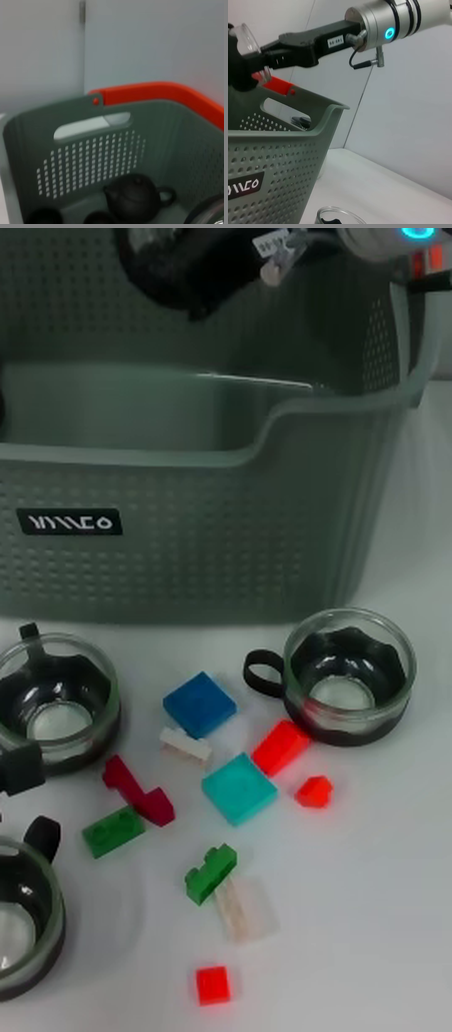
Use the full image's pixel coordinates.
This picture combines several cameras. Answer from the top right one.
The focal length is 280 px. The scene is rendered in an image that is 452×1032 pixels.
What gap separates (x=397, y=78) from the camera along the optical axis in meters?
0.939

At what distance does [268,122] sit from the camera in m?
0.478

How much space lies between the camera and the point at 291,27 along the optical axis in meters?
0.608

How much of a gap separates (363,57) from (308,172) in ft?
1.999

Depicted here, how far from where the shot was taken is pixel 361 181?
0.726 meters

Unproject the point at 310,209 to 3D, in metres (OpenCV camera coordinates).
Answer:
(-0.051, 0.169, 0.490)

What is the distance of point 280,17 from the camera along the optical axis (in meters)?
0.574

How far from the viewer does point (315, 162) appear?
36.8 cm

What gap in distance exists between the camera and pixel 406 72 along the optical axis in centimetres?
92.8

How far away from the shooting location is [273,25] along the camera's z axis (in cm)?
56.5

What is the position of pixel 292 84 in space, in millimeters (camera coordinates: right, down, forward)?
(-80, -46, 471)

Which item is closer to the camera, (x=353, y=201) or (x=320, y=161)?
(x=320, y=161)

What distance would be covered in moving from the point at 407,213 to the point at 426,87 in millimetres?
416

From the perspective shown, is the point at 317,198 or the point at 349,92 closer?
the point at 317,198

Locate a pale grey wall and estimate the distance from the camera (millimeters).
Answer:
[419,121], 910 millimeters

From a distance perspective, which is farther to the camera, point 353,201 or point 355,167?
point 355,167

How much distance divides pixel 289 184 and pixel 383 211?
1.069ft

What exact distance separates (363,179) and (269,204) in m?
0.471
